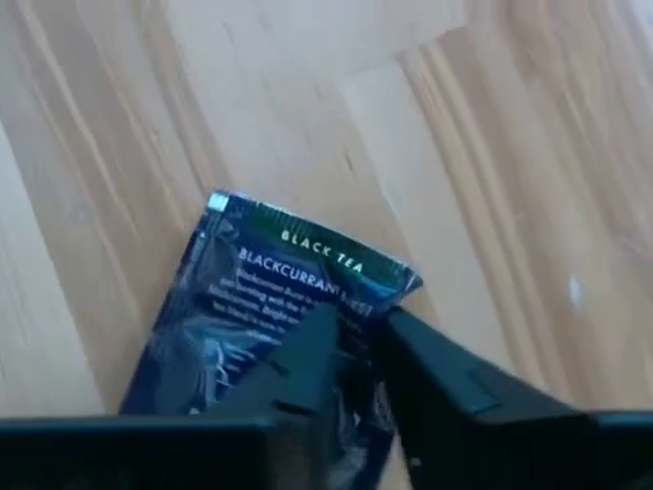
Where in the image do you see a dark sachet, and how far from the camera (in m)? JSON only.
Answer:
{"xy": [274, 306], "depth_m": 0.095}

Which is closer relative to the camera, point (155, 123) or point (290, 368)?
point (290, 368)

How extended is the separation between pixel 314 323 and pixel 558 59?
0.261ft

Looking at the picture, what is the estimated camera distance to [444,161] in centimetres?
9.9

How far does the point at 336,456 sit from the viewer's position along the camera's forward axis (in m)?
0.095

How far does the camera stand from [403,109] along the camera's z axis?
9.9 centimetres

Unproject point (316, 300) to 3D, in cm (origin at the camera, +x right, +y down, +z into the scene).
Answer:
(-0.2, 1.2, 9.5)

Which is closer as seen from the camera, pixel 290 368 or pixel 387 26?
pixel 290 368

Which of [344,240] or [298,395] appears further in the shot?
[344,240]

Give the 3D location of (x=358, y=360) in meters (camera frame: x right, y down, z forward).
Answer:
(0.007, 0.025, 0.095)

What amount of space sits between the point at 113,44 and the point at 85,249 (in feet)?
0.154

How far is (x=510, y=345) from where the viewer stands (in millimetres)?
99

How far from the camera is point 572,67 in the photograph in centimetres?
9.9

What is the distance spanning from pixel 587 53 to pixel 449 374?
8.0 centimetres

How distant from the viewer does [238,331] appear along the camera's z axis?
9.5cm

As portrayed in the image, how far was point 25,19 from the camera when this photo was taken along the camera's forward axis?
0.099m

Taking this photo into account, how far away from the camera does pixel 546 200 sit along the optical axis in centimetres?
9.9

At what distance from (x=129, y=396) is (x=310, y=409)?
0.054 metres
